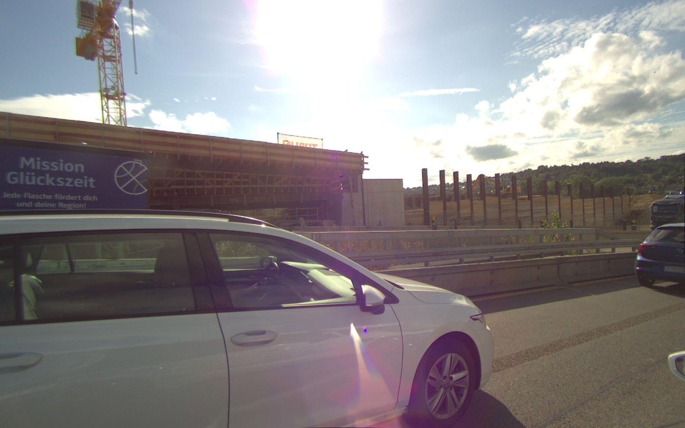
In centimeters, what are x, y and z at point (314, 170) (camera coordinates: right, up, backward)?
(-227, 334, -2640)

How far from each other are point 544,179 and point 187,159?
39338 millimetres

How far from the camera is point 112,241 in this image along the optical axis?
165 cm

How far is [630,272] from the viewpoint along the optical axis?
7714mm

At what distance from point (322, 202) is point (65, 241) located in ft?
89.6

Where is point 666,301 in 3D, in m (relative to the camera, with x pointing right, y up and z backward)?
(5.94, -1.52, -6.49)

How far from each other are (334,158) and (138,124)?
41.1 feet

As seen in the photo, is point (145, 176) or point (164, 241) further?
point (145, 176)

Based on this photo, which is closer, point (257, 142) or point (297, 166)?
point (257, 142)

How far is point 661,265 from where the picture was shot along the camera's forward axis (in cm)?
729

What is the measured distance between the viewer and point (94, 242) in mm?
1676

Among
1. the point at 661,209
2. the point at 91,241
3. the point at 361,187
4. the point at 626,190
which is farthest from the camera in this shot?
the point at 626,190

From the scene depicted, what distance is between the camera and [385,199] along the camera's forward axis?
2997 cm

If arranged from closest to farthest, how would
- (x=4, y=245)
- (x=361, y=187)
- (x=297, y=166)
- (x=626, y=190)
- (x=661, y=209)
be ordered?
(x=4, y=245) < (x=297, y=166) < (x=361, y=187) < (x=661, y=209) < (x=626, y=190)

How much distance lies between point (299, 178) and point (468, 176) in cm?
1699

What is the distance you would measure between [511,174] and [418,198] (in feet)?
34.7

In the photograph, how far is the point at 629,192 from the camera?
61.5 metres

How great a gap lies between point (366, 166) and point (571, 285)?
20782 millimetres

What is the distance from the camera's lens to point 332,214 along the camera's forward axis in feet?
93.0

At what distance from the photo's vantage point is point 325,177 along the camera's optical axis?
29.6m

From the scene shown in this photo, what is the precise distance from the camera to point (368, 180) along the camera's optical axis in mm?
29119

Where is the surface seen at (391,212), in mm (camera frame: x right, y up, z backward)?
(4035, 391, -30439)
